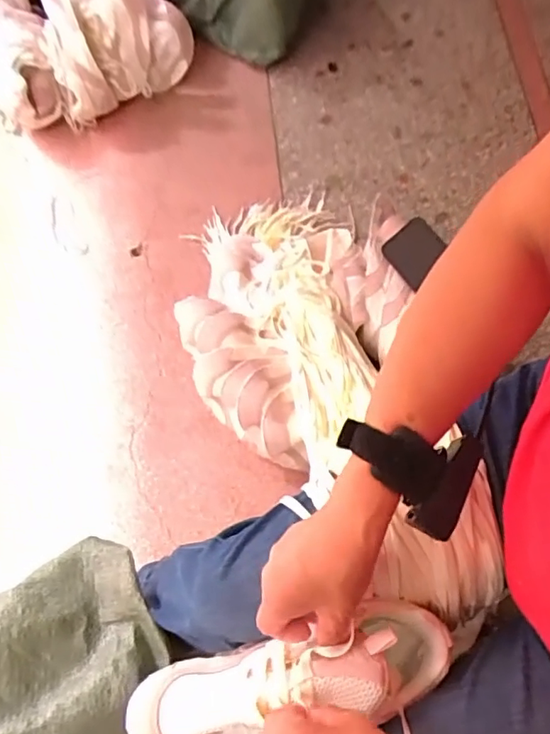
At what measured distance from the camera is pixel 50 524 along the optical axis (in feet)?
2.999

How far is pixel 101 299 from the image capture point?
1.143 meters

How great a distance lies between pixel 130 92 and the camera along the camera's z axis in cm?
131.9

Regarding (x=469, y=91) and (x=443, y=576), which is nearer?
(x=443, y=576)

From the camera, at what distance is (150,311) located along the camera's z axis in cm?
111.9

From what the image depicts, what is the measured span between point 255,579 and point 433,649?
15.3 cm

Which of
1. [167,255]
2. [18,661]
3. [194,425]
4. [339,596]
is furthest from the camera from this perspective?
[167,255]

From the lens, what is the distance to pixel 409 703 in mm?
377

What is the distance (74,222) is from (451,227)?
70.9 centimetres

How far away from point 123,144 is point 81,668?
106.5 centimetres

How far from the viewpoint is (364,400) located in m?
0.761

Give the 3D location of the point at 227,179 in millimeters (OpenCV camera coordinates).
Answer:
(-84, -362, 1280)

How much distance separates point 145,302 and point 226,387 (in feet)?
1.251

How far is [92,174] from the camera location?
1291 millimetres

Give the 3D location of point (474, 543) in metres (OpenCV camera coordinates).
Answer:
(0.155, 0.137, 0.399)

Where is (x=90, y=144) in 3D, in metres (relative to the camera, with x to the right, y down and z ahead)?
(-0.358, -0.425, 1.330)

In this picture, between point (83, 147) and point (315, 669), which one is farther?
point (83, 147)

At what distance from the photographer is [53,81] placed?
1.297m

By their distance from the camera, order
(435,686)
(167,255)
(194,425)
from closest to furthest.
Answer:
(435,686)
(194,425)
(167,255)

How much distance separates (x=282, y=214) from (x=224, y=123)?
0.992ft

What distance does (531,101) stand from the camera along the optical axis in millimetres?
1256

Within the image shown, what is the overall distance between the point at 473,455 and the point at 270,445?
445 mm

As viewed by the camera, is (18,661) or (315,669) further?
(18,661)
